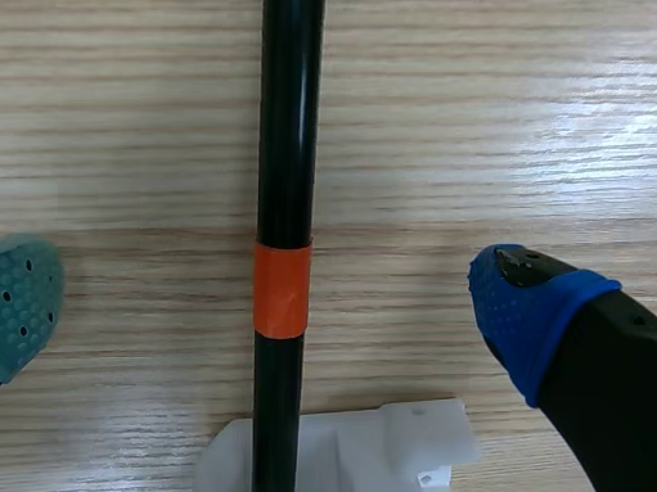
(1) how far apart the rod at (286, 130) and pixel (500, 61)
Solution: approximately 2.4 in
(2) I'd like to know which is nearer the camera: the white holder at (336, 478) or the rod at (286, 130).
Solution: the rod
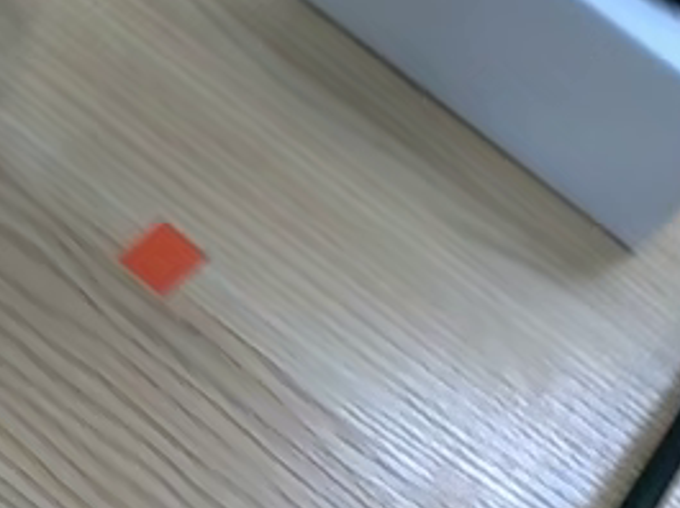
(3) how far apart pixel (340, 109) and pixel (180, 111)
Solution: approximately 2.1 in
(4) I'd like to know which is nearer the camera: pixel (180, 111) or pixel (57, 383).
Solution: pixel (57, 383)
